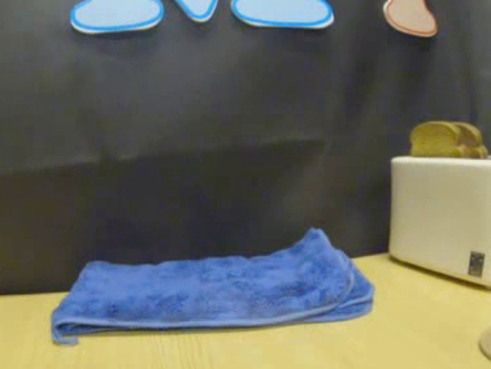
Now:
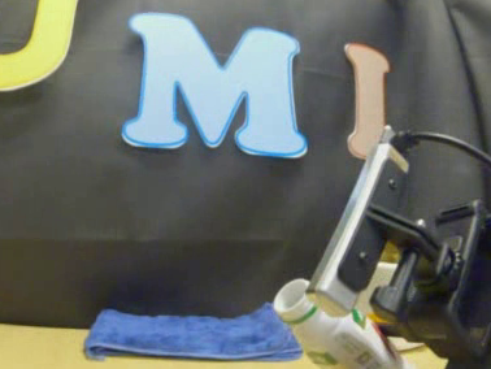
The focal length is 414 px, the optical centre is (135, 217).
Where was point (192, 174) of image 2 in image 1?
[180, 60]
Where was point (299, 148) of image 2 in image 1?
[323, 16]
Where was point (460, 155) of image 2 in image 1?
out of view
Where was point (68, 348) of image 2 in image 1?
[33, 325]
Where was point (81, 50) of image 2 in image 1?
out of view
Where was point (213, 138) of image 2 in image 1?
[201, 10]
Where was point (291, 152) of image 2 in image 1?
[314, 21]
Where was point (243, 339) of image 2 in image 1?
[284, 291]
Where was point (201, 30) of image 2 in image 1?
out of view
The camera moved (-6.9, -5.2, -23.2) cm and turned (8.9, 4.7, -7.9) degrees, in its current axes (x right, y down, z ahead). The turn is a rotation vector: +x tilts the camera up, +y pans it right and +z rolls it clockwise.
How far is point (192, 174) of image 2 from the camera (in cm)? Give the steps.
Same point in image 1: (180, 60)
Lens distortion: too large to triangulate
Estimated depth ≈ 79.6 cm
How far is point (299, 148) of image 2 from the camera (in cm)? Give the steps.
Same point in image 1: (323, 16)
Lens distortion: too large to triangulate
Estimated depth ≈ 83.3 cm
